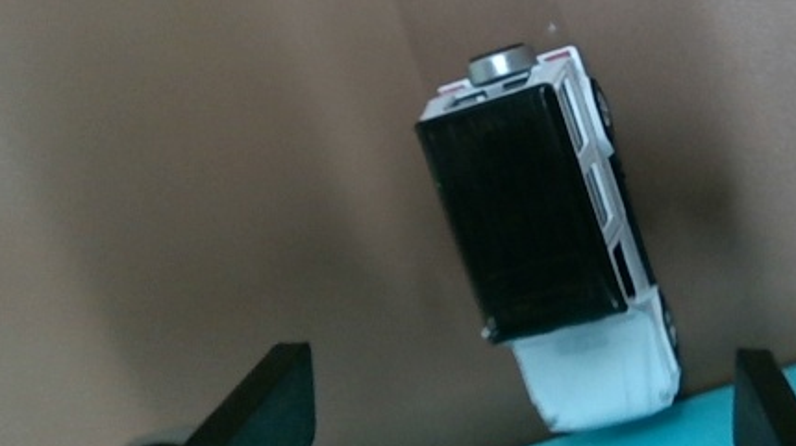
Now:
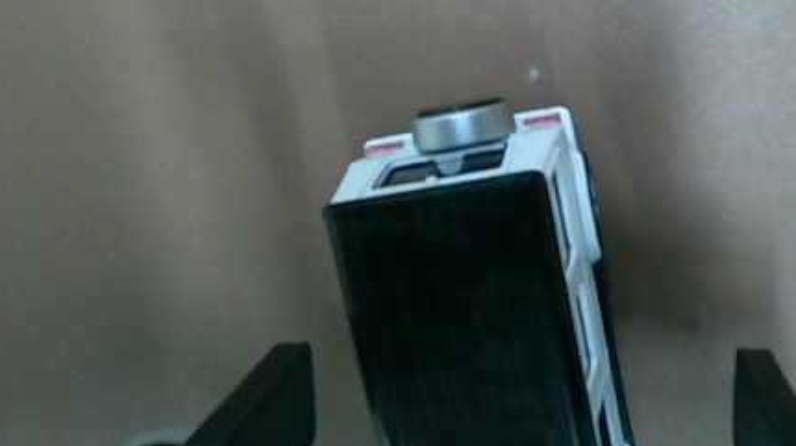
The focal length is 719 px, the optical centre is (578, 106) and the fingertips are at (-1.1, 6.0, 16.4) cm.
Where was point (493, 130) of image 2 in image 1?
[520, 64]
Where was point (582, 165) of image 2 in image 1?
[589, 85]
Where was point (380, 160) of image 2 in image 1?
[448, 95]
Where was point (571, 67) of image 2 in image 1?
[578, 21]
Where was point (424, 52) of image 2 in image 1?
[472, 21]
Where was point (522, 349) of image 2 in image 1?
[553, 204]
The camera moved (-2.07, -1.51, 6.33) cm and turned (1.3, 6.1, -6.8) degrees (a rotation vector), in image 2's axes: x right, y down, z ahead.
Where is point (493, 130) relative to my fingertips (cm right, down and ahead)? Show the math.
In image 1: (520, 64)
Lens distortion: small
Corrected for the turn = (520, 64) rotated by (-1.3, -6.1, 6.8) degrees = (447, 69)
Parallax in y = 69 - 130 = -61 px
Pixels from centre = 69 - 106 = -37 px
Depth = (focal length * move down - pixels from centre * move ahead) / parallax = (719 * (-1.51) - (-37) * 6.33) / (-61) = (-1085.69 - (-234.21)) / (-61) = -851.48 / (-61) = 14.0 cm
Right of the camera = (x - centre x) * depth / focal length = (493 - 578) * 14.0 / 719 = -1.7 cm
Down from the camera = (y - centre y) * depth / focal length = (130 - 106) * 14.0 / 719 = 0.5 cm
From the fingertips = (right, down, depth) - fingertips = (-1.7, 0.5, 14.0) - (-1.1, 6.0, 16.4) = (-0.6, -5.5, -2.4) cm
Between the fingers? no
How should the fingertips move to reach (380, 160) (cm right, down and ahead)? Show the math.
In image 1: (448, 95)
Lens distortion: small
Corrected for the turn = (448, 95) rotated by (-1.3, -6.1, 6.8) degrees = (369, 91)
Parallax in y = 91 - 160 = -69 px
Pixels from centre = 91 - 106 = -15 px
Depth = (focal length * move down - pixels from centre * move ahead) / parallax = (719 * (-1.51) - (-15) * 6.33) / (-69) = (-1085.69 - (-94.95)) / (-69) = -990.74 / (-69) = 14.4 cm
Right of the camera = (x - centre x) * depth / focal length = (380 - 578) * 14.4 / 719 = -4.0 cm
Down from the camera = (y - centre y) * depth / focal length = (160 - 106) * 14.4 / 719 = 1.1 cm
From the fingertips = (right, down, depth) - fingertips = (-4.0, 1.1, 14.4) - (-1.1, 6.0, 16.4) = (-2.9, -4.9, -2.0) cm
Between the fingers? no
